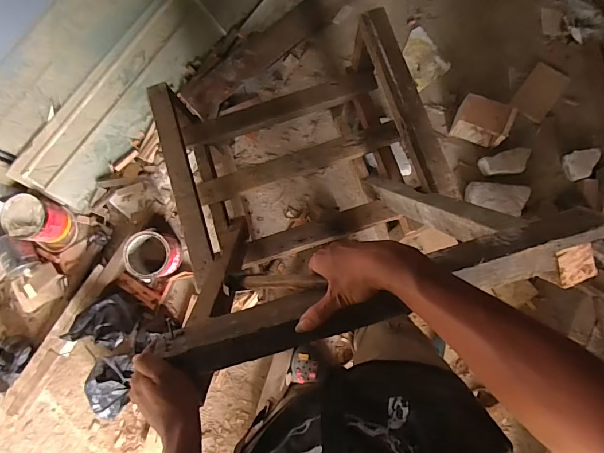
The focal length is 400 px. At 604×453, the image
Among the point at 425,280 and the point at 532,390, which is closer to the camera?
the point at 532,390

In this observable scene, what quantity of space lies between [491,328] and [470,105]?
3.658ft

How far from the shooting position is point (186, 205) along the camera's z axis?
33.81 inches

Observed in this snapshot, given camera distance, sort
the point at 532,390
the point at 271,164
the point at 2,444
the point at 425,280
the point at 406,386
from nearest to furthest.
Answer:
the point at 532,390 → the point at 425,280 → the point at 406,386 → the point at 271,164 → the point at 2,444

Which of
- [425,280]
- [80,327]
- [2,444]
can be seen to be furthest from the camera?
[2,444]

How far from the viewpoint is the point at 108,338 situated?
120.9 centimetres

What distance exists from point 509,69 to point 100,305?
160.4cm

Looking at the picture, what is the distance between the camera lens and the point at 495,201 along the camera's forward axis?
1.303 meters

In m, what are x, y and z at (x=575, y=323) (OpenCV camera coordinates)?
(0.843, 0.299, 1.259)

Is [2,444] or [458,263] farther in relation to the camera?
[2,444]

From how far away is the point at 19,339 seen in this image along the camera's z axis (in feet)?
4.206

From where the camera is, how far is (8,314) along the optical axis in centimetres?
142.0

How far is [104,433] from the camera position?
4.265ft

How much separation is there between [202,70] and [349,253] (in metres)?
1.295

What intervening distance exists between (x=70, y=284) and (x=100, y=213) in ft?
0.907

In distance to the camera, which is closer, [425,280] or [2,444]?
[425,280]

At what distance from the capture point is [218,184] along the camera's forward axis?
105.1 cm

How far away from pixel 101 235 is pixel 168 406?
1.141m

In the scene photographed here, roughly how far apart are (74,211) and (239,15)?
3.160ft

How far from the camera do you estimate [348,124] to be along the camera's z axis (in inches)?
53.15

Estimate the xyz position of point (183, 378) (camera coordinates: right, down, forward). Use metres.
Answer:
(-0.137, 0.176, 0.451)

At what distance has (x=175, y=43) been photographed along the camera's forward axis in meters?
1.417

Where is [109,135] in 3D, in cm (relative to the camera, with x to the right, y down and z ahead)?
(-69.1, -32.9, 139.2)
